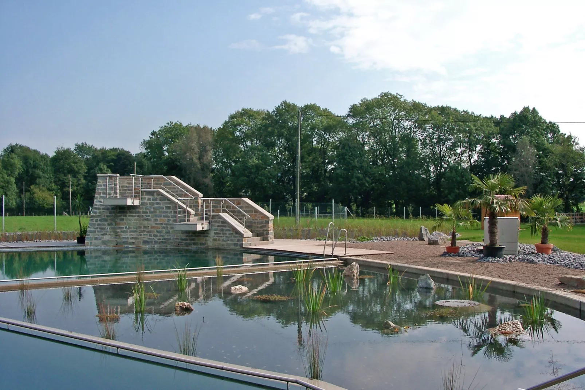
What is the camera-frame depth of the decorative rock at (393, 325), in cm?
680.9
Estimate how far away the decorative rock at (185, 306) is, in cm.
788.3
